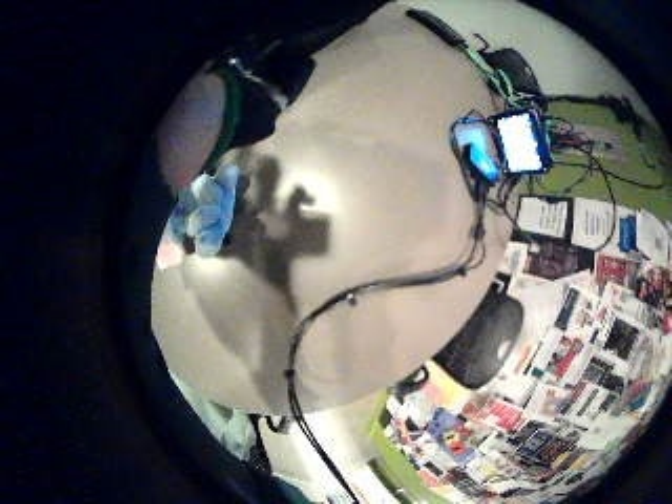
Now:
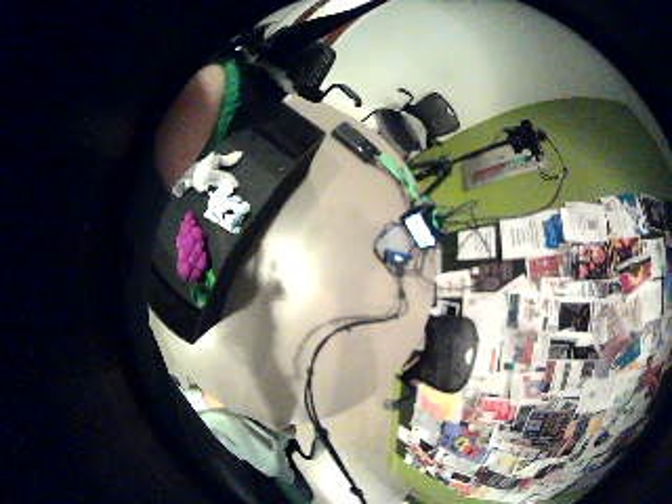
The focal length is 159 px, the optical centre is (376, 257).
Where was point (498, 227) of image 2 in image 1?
[572, 206]
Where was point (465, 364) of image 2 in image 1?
[496, 357]
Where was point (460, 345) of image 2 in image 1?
[494, 331]
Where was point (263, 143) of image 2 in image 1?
out of view
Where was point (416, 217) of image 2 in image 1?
[520, 120]
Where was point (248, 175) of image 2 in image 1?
out of view
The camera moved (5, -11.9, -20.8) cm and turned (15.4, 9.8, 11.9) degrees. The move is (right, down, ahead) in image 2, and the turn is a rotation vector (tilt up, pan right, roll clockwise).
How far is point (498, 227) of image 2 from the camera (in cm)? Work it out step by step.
In image 1: (572, 206)
Lens distortion: too large to triangulate
Depth by eye ≈ 82.0 cm
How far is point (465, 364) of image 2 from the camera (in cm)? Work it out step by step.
In image 1: (496, 357)
Lens distortion: too large to triangulate
Depth by eye ≈ 68.0 cm
